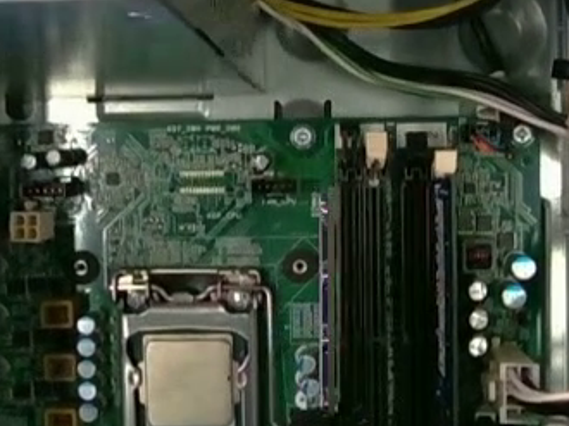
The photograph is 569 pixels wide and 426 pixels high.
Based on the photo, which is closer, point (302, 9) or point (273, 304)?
point (302, 9)

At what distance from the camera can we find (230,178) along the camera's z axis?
0.230 m

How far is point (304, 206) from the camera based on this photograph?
0.229 metres

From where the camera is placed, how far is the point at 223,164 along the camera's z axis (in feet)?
0.755

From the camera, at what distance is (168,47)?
132 mm

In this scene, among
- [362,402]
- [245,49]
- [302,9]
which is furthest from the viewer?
[362,402]

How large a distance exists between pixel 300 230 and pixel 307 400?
0.057 metres

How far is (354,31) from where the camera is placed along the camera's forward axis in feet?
0.741

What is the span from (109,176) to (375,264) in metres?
0.094

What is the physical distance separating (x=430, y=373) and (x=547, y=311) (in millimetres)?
45

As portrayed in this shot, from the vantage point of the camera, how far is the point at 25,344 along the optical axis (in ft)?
0.778

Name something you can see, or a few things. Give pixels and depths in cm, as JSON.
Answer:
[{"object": "CPU socket", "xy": [192, 378], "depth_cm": 23.0}, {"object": "motherboard", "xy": [209, 216], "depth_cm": 23.1}]

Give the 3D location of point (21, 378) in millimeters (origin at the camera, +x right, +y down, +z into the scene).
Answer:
(-90, 57, 239)

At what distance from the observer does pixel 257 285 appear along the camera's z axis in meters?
0.230

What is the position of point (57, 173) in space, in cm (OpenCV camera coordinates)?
(-7.7, -1.4, 23.3)

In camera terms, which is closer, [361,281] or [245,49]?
[245,49]

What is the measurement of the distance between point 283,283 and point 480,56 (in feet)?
0.334

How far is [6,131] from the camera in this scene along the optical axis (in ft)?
0.762
